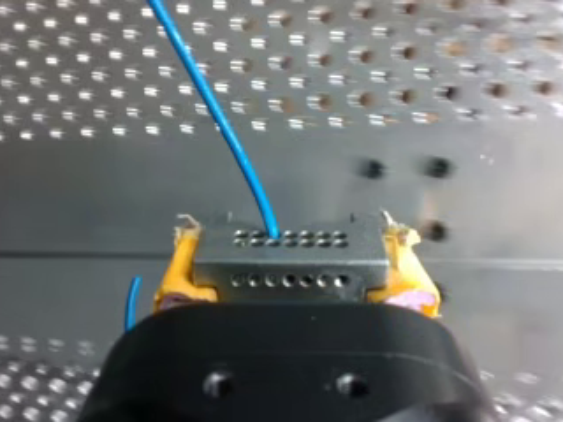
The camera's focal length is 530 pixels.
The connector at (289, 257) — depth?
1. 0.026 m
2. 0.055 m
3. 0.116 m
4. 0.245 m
3
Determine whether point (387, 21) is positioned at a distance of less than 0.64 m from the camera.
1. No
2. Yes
2
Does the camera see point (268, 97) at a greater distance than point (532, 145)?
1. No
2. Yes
2
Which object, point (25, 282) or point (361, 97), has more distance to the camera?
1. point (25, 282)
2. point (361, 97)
1
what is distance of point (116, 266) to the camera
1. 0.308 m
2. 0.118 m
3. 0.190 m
1
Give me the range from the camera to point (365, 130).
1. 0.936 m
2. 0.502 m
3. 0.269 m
3
